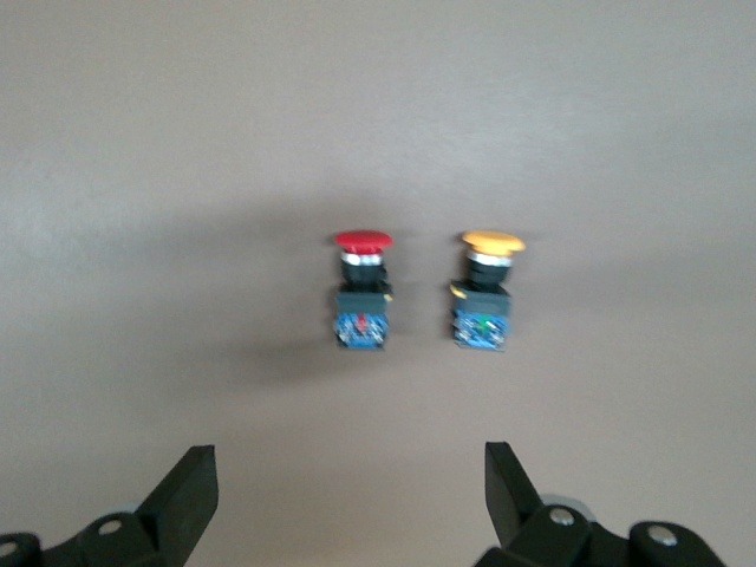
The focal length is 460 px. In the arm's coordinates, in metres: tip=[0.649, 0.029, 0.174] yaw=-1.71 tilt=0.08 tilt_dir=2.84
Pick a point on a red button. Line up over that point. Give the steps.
Red button: pixel (360, 242)
Where the gripper would land: (365, 330)
Gap right in the picture ≈ -0.001 m
Gap up in the picture ≈ 0.060 m
Picture right, in the arm's axes = (cos(yaw), sin(yaw)) = (cos(-1.71), sin(-1.71)) = (-0.139, -0.990)
Picture up, in the arm's axes = (-sin(yaw), cos(yaw)) = (0.990, -0.139)
Move = gap right × picture right + gap up × picture up = -0.001 × (-0.139, -0.990) + 0.060 × (0.990, -0.139) = (0.060, -0.007) m
New position = tip + move = (0.649, 0.029) + (0.060, -0.007) = (0.709, 0.022) m
Length of the move = √(0.060² + (-0.007)²) = 0.060 m
Lined up to begin with (within 0.02 m)? 0.060 ≥ 0.02, so no
